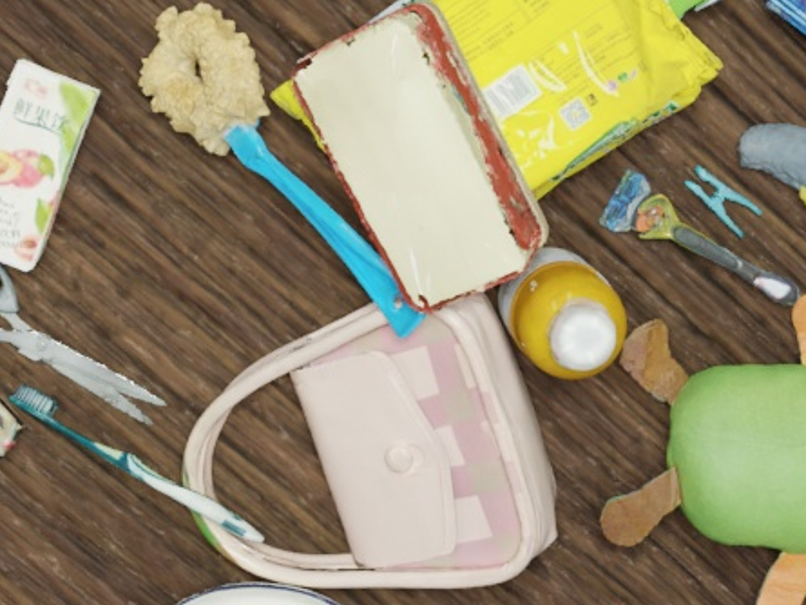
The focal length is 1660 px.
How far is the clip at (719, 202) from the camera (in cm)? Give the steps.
Opposite edges: (684, 181), (744, 235)
True span parallel to the image plane ≈ 5.4 cm
Span in pixels = √((744 - 684)² + (235 - 181)²) = 81 px
Distance = focal length × true span / span in pixels = 1660 × 5.4 / 81 = 110.7 cm
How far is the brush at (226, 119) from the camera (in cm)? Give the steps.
Opposite edges: (156, 45), (423, 315)
True span parallel to the image plane ≈ 23.5 cm
Span in pixels = √((423 - 156)² + (315 - 45)²) = 380 px
Distance = focal length × true span / span in pixels = 1660 × 23.5 / 380 = 102.7 cm
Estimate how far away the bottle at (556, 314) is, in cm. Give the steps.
Opposite edges: (523, 276), (612, 364)
True span parallel to the image plane ≈ 7.7 cm
Span in pixels = √((612 - 523)² + (364 - 276)²) = 125 px
Distance = focal length × true span / span in pixels = 1660 × 7.7 / 125 = 102.3 cm
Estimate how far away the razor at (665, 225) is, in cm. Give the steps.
Opposite edges: (608, 199), (800, 295)
True span parallel to the image plane ≈ 14.2 cm
Span in pixels = √((800 - 608)² + (295 - 199)²) = 215 px
Distance = focal length × true span / span in pixels = 1660 × 14.2 / 215 = 109.6 cm
